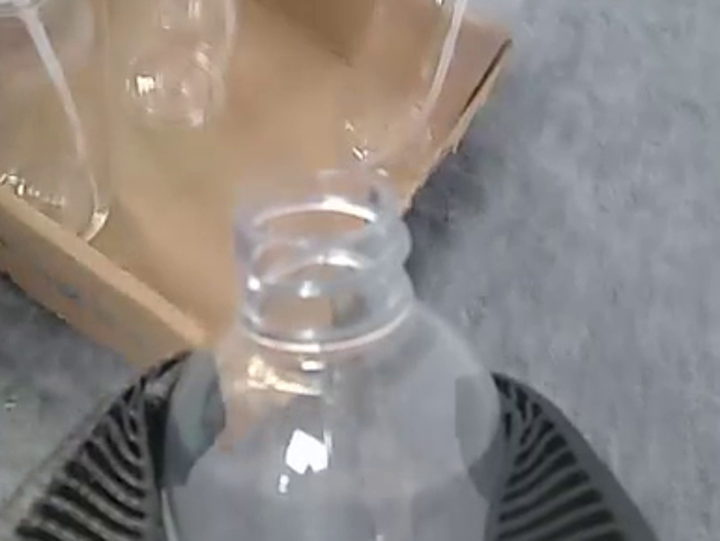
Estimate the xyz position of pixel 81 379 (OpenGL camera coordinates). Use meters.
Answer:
(-0.095, -0.037, -0.292)

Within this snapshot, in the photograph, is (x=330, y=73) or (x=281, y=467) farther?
(x=330, y=73)

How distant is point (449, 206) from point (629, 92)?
12.9 centimetres

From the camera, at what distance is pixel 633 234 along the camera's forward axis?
39.3 centimetres

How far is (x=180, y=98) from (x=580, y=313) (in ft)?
0.637

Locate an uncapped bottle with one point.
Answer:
(324, 480)

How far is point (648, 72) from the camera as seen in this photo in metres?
0.440

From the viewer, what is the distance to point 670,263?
1.279 ft

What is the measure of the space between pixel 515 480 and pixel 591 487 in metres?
0.010

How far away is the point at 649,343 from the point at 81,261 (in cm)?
24.4

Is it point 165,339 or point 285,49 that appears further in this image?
point 285,49

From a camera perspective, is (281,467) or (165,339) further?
(165,339)

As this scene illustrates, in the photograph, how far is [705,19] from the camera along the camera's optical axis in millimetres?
467

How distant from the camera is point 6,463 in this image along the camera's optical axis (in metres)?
0.278

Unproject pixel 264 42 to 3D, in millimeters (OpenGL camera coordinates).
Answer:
(-44, 106, -388)

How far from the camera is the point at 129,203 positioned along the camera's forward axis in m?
0.340

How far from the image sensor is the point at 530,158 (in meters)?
0.400

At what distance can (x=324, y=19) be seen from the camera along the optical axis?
0.381 meters
